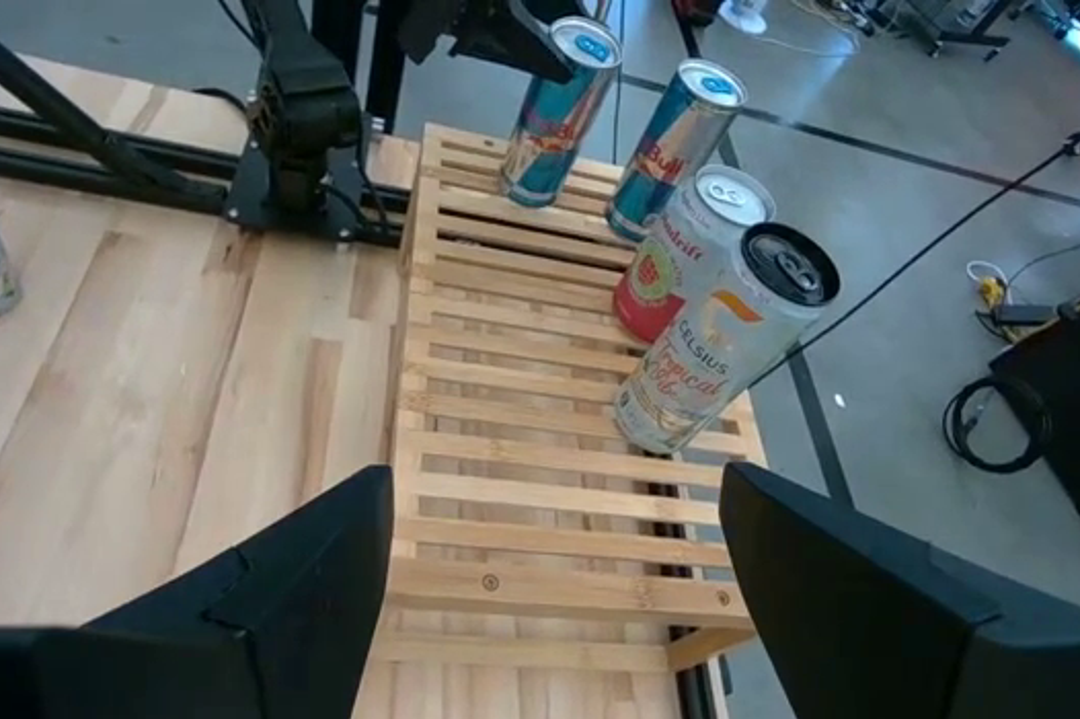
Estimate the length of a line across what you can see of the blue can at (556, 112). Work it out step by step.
True size: about 4.8 cm
Opposite edges: (524, 100), (589, 124)
Size in pixels = sqrt((589 - 524)^2 + (124 - 100)^2) = 69 px
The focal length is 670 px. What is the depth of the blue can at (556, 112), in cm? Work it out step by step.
Distance = focal length * true size / size in pixels = 670 * 4.8 / 69 = 46.6 cm
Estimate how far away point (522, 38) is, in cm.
41.0
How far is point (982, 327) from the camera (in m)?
2.43
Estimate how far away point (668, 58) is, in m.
2.92
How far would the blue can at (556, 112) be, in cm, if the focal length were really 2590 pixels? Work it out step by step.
Distance = focal length * true size / size in pixels = 2590 * 4.8 / 69 = 180.2 cm
